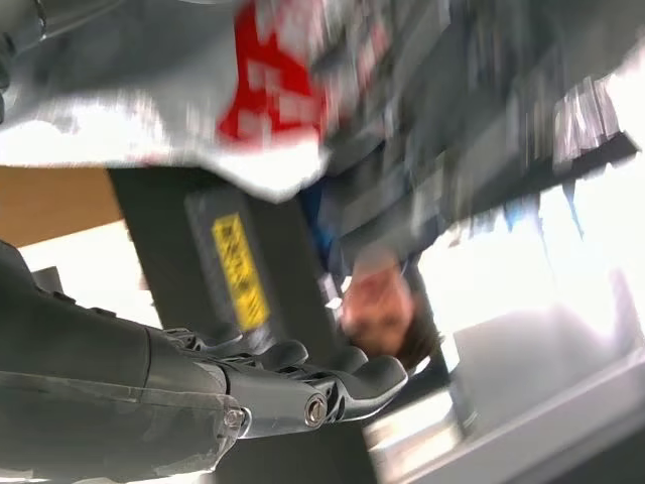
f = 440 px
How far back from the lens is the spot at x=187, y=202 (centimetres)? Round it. Maybe 37 centimetres.
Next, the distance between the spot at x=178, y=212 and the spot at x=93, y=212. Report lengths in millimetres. Straight line: 91 millimetres.
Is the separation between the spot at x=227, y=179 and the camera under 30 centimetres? no
